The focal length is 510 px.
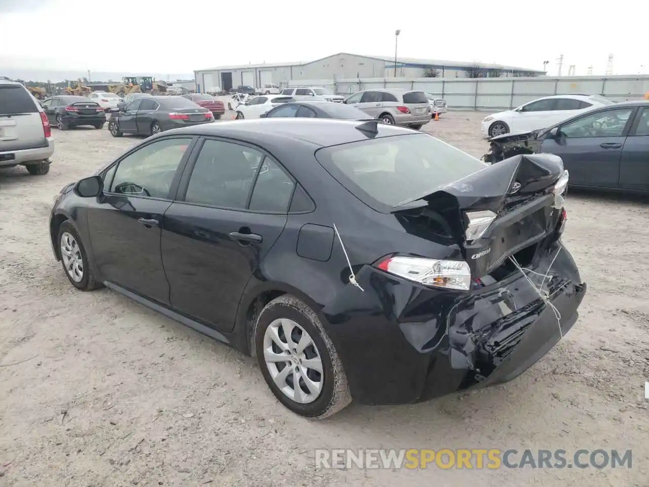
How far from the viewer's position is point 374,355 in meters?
2.55

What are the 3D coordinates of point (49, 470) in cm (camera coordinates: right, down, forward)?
(-144, 119, 266)

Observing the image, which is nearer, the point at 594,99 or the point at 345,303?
the point at 345,303

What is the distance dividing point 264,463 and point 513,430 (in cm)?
140

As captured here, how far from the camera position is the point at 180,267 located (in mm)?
3547

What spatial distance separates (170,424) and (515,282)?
2.17 m

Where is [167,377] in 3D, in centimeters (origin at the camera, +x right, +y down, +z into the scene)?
(-108, 92, 348)

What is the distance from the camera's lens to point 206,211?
337 centimetres

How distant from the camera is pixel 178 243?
3.52 m

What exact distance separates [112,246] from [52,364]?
3.37ft

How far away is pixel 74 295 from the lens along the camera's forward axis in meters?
4.83

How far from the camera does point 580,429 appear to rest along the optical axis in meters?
2.85

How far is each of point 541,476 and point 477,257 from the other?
3.76 feet

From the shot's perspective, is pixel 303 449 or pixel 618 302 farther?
pixel 618 302

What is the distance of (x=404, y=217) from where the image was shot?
2588 mm

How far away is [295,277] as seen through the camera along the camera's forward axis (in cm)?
276

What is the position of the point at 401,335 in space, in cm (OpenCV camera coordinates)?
(37, 44, 246)

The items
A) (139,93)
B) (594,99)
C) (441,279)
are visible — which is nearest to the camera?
(441,279)

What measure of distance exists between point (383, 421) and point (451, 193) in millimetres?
1450

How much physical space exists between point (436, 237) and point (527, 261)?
85 centimetres

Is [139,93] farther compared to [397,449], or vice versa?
[139,93]

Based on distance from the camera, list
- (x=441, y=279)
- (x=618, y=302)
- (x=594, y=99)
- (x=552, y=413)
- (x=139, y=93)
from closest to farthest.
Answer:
(x=441, y=279) → (x=552, y=413) → (x=618, y=302) → (x=594, y=99) → (x=139, y=93)

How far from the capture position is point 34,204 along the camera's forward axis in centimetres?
863
